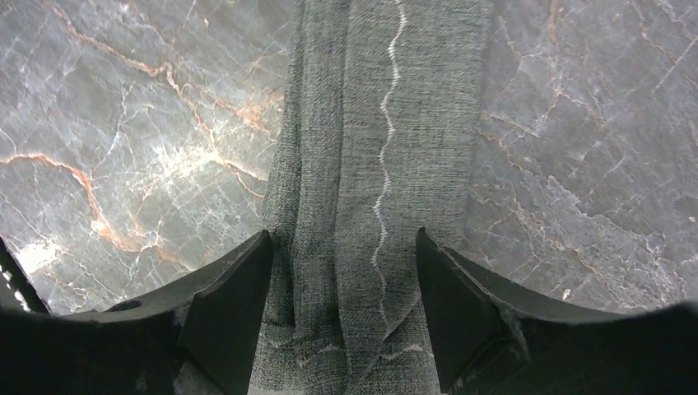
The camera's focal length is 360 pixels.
From where this photo was taken, how far away is the spot at pixel (620, 90) in millimeters?
Answer:
~176 mm
How far away from the viewer does the spot at pixel (512, 57) sit in millimeters?
Answer:
~174 mm
Guess how far the spot at pixel (496, 247) is from the lens. (in millimeters)
Answer:
~177 mm
How far away from the viewer does the spot at pixel (688, 295) sit in millimeters?
Answer:
~181 mm
What depth does the camera see the spot at pixel (124, 248) at in millimeters?
Answer:
~173 mm
